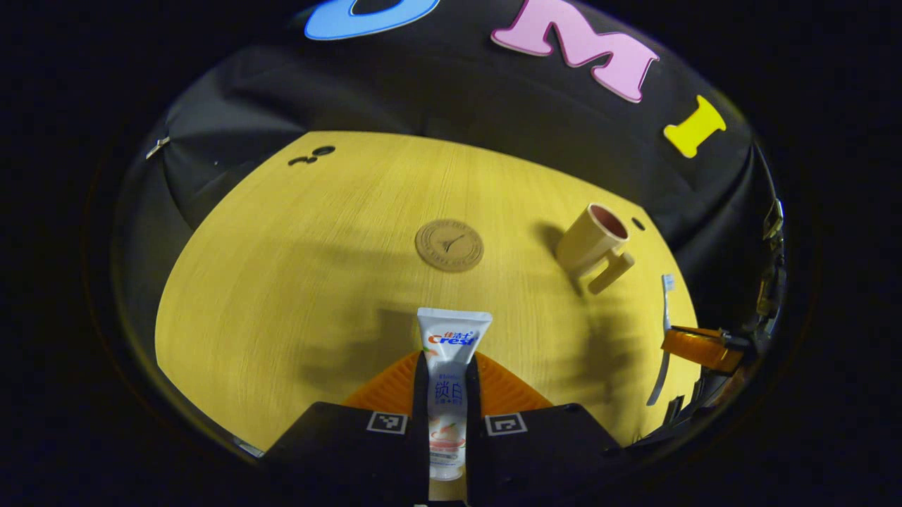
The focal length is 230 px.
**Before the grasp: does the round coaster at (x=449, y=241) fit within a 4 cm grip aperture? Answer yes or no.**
No

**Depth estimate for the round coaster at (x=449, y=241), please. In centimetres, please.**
30.1 cm

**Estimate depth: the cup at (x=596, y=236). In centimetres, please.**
24.4 cm

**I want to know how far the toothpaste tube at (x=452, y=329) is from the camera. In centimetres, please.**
12.9 cm

